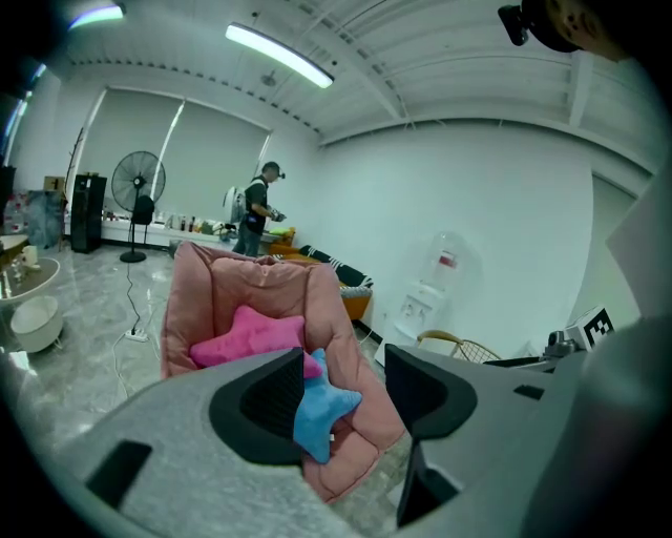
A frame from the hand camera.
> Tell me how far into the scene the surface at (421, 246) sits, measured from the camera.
roughly 148cm
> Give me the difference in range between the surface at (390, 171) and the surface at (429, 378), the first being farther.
roughly 174cm
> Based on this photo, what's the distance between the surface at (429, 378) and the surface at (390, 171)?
roughly 226cm
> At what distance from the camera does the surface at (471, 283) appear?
roughly 113cm
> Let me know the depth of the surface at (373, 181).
roughly 197cm
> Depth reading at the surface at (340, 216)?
roughly 234cm
